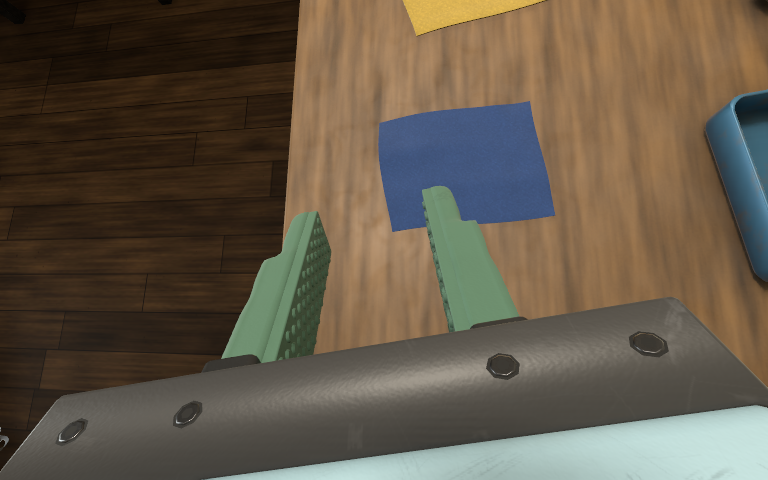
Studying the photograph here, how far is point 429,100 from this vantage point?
368mm

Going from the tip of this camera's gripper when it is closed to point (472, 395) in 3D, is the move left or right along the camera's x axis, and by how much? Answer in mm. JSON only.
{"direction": "right", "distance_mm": 16}

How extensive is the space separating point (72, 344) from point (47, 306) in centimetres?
17.5

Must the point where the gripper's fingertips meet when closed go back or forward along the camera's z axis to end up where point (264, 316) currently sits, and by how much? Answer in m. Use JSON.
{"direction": "back", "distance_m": 0.053}

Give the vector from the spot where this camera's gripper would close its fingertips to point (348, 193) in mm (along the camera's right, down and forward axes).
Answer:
(-29, -36, 209)

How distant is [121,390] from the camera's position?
7.0 cm

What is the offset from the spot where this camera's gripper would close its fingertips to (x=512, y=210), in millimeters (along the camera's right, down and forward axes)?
(114, -18, 180)

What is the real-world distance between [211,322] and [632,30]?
1.233 m

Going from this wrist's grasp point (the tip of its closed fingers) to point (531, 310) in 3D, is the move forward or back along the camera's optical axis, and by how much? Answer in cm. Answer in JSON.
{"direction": "forward", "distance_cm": 16.2}

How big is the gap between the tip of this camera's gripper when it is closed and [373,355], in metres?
0.092

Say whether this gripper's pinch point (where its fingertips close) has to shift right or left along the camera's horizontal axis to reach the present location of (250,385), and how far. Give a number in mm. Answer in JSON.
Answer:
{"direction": "left", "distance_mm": 19}

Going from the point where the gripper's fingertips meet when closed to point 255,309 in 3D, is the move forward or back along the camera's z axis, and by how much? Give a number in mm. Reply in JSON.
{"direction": "back", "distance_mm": 49}

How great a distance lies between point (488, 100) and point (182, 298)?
1.198 meters

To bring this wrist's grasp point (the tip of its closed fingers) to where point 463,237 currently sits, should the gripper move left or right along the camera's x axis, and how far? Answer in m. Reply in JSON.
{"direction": "right", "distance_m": 0.026}

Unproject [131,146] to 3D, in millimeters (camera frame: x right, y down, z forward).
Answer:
(-913, -338, 1403)

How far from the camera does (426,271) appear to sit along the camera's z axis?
0.334 metres

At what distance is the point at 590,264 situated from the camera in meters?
0.314

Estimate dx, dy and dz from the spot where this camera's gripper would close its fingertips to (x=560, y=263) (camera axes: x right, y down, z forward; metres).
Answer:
(0.148, 0.026, 0.165)

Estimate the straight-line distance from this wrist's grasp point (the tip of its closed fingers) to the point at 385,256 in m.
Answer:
0.192

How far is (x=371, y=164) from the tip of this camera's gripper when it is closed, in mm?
221
